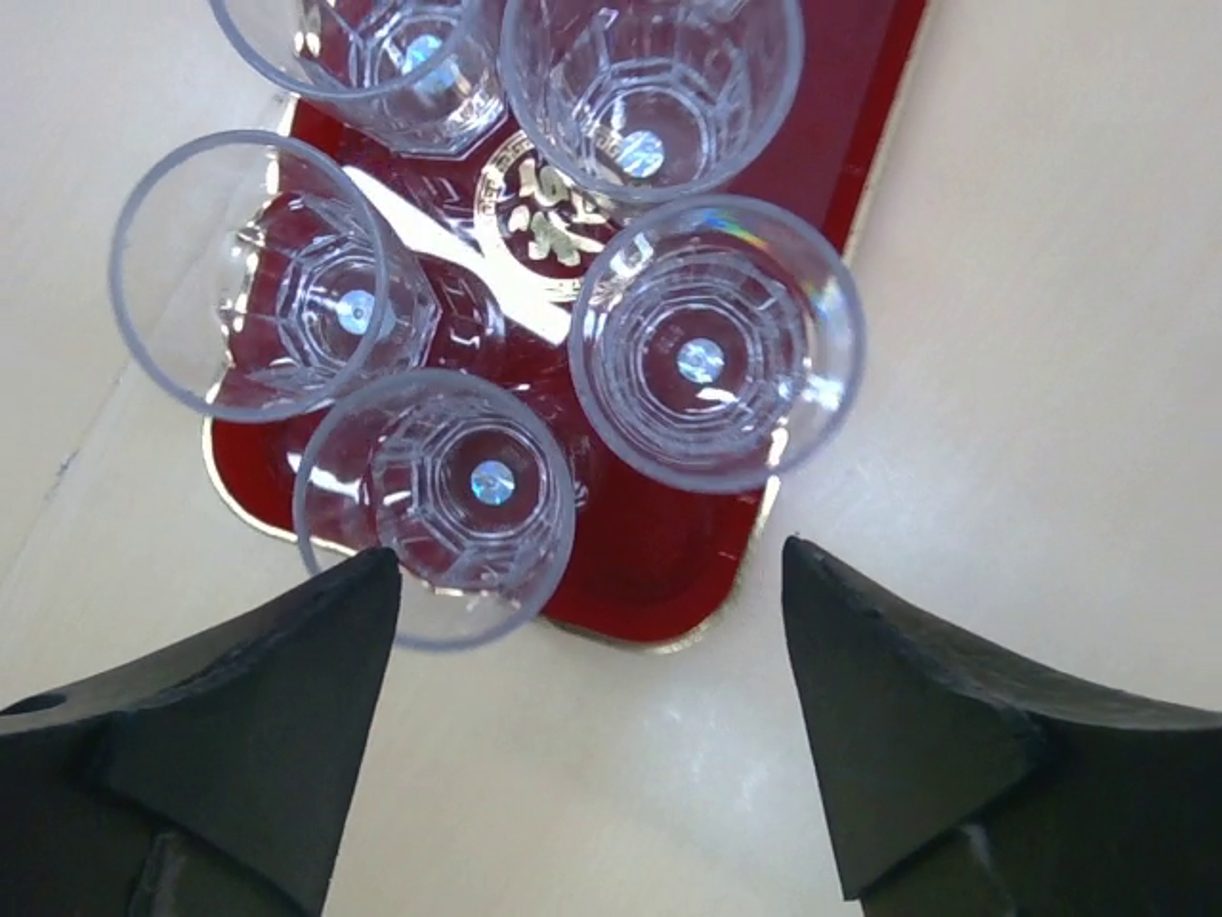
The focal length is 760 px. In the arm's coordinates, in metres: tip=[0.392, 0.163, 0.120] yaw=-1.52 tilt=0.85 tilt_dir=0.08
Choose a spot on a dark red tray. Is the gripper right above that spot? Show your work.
Dark red tray: pixel (659, 553)
Going straight down, the gripper lands at: (611, 519)
Offset right in the picture ≈ 0.014 m
Offset up in the picture ≈ -0.011 m
Picture right, in the arm's axes = (cos(yaw), sin(yaw)) = (cos(-1.52), sin(-1.52)) = (0.051, -0.999)
Picture up, in the arm's axes = (-sin(yaw), cos(yaw)) = (0.999, 0.051)
Move = offset right × picture right + offset up × picture up = 0.014 × (0.051, -0.999) + (-0.011) × (0.999, 0.051) = (-0.010, -0.015) m
Goal = tip + move = (0.392, 0.163) + (-0.010, -0.015) = (0.382, 0.148) m
Length of the move = √((-0.010)² + (-0.015)²) = 0.018 m
Lined up (within 0.02 m)? 0.018 < 0.02, so yes
